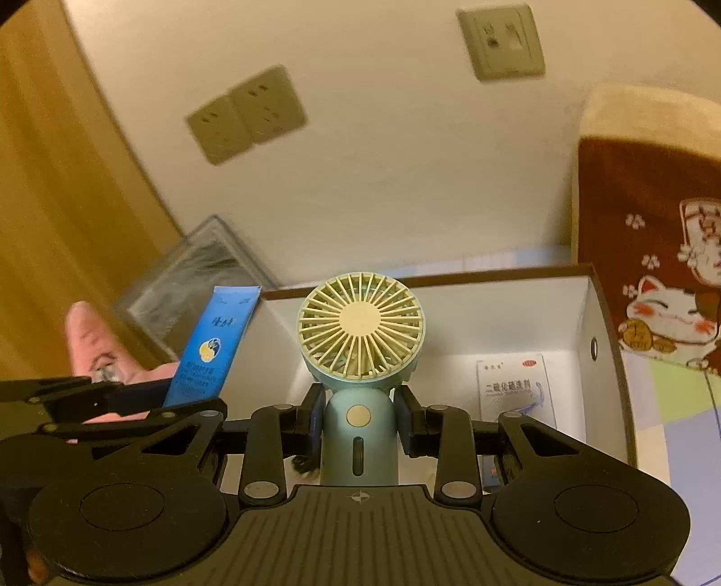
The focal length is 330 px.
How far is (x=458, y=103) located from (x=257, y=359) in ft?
1.215

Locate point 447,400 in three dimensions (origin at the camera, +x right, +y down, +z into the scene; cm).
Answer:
(8.9, 8.9, 32.3)

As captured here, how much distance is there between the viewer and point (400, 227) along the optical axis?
0.461 metres

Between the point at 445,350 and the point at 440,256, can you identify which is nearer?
the point at 445,350

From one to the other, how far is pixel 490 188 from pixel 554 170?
3.57 inches

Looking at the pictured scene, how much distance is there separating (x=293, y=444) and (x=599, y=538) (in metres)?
0.084

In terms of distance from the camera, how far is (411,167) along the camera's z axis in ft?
1.289

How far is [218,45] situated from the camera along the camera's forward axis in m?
0.299

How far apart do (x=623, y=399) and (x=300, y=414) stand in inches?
7.56

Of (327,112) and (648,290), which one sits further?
(327,112)

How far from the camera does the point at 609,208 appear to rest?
0.657 feet

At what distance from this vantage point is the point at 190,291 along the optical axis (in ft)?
1.506

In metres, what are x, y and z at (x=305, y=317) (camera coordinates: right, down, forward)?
(-0.024, 0.002, 0.148)

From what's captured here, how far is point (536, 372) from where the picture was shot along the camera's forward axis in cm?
26.4

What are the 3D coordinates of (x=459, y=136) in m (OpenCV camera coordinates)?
(0.119, -0.208, 0.349)

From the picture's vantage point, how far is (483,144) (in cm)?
34.9

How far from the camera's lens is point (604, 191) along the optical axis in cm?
19.4

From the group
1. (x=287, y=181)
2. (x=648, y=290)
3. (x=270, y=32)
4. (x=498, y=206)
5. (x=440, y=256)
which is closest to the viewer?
(x=648, y=290)

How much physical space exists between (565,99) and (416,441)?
402mm

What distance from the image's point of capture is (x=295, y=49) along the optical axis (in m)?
0.302

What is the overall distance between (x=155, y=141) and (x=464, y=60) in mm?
452

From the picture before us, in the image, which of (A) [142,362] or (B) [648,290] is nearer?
(B) [648,290]

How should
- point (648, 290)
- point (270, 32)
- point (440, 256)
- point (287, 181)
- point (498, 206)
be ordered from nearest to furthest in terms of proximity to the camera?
point (648, 290), point (270, 32), point (498, 206), point (287, 181), point (440, 256)
